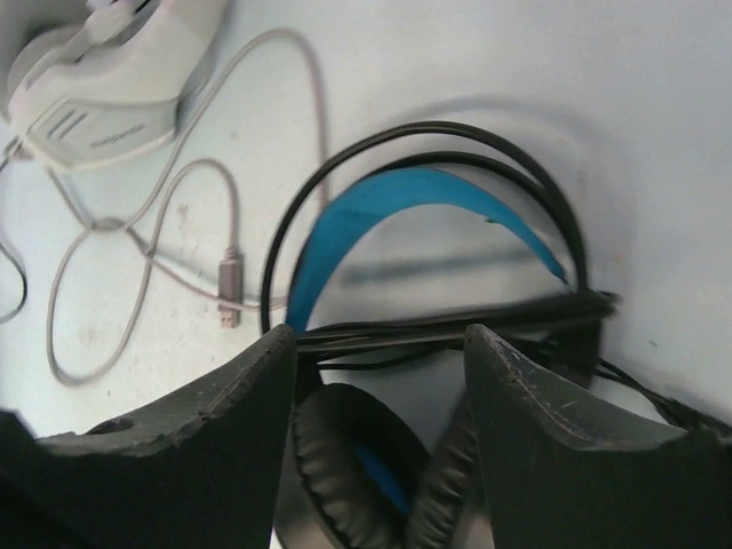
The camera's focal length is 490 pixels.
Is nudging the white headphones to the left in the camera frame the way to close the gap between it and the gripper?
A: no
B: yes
A
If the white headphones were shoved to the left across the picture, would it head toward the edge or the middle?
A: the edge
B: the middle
A
